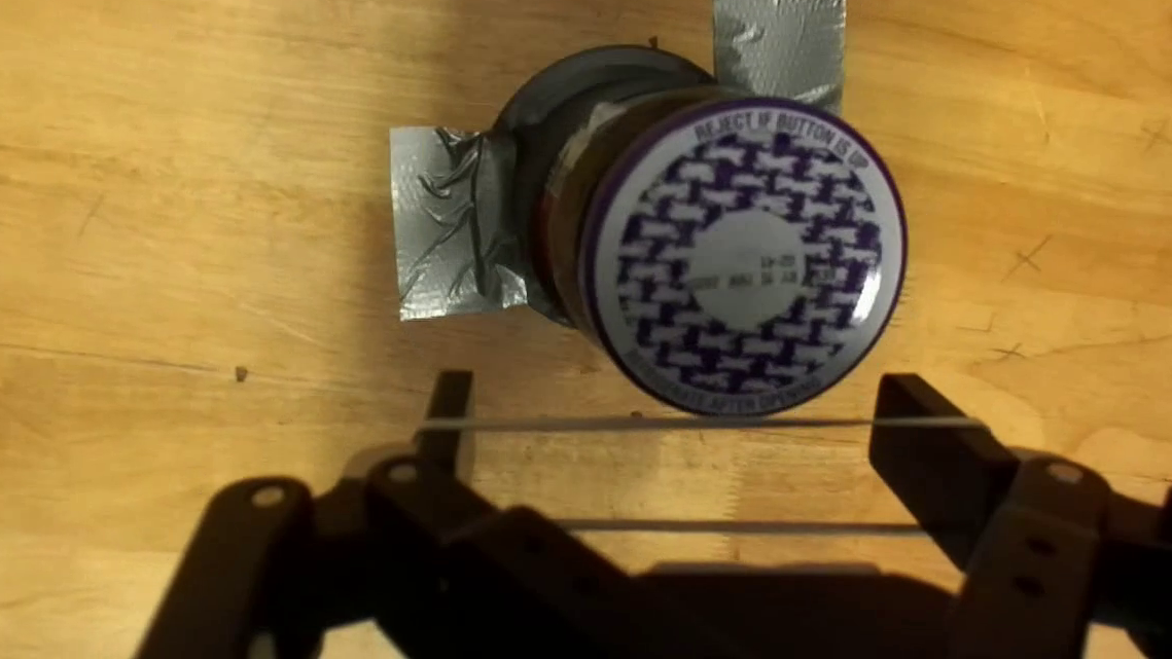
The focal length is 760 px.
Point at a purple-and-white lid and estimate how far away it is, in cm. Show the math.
Position in the image: (743, 239)
Opposite edges: (579, 257), (904, 257)
Size in pixels = 904 - 579 = 325 px
Real size ≈ 6.5 cm
Depth = focal length × real size / size in pixels = 760 × 6.5 / 325 = 15.2 cm
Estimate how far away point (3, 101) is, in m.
0.256
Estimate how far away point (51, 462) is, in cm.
28.7
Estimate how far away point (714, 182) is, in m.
0.144
